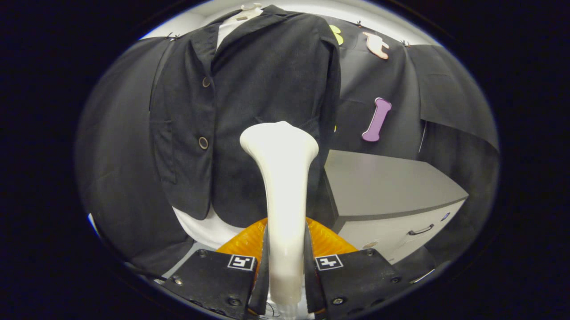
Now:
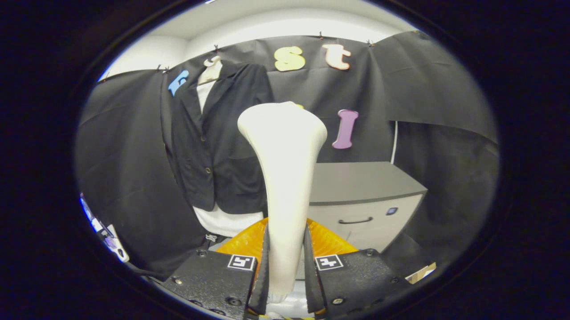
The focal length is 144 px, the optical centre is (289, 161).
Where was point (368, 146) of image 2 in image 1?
[396, 142]
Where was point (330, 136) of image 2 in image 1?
[362, 124]
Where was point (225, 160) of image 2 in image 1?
[249, 112]
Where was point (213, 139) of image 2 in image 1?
[232, 73]
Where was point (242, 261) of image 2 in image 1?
on the gripper
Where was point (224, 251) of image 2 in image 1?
on the gripper
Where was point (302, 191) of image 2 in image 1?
moved
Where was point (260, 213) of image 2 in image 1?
hidden
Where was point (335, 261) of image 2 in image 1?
on the gripper
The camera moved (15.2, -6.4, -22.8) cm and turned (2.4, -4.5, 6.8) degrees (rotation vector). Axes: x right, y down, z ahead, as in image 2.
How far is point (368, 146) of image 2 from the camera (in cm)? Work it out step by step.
Same point in image 1: (396, 142)
Lens distortion: too large to triangulate
Estimated depth ≈ 86.1 cm
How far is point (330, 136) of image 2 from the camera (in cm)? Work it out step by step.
Same point in image 1: (362, 124)
Lens distortion: too large to triangulate
Estimated depth ≈ 88.0 cm
